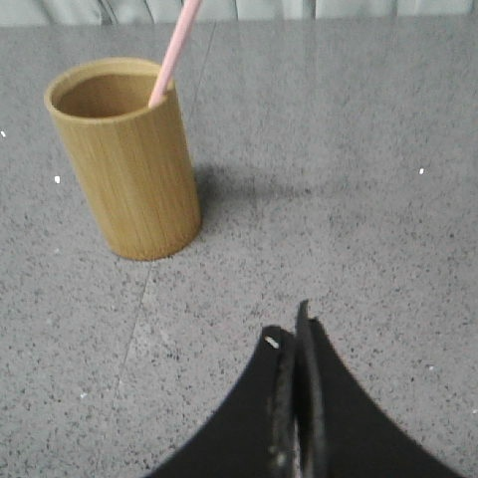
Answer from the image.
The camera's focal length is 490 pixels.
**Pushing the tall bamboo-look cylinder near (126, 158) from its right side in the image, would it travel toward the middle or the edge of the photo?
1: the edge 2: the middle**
1

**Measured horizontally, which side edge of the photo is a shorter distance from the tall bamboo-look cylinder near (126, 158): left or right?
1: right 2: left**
2

